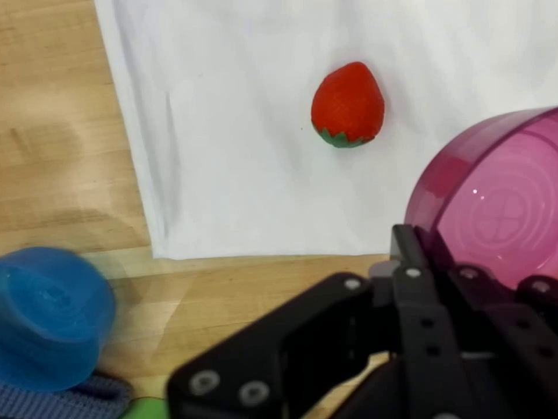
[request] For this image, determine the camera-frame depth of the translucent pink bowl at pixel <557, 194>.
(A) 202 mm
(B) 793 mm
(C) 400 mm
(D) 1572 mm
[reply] (A)
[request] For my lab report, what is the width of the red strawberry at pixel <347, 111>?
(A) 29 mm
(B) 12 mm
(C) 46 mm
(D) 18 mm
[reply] (C)
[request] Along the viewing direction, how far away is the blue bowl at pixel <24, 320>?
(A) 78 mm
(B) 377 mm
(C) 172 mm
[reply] (B)
